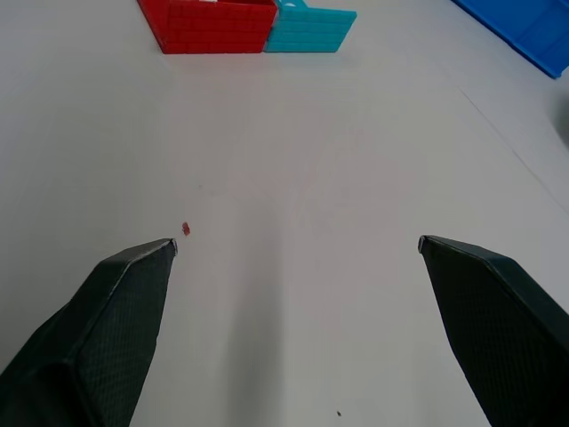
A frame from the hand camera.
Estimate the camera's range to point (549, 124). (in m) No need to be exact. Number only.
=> 0.40
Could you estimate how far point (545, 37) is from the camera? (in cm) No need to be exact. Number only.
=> 50
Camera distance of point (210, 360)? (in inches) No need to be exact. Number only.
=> 5
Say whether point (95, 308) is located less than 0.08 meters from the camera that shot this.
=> Yes.
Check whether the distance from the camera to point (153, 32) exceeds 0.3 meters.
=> No.
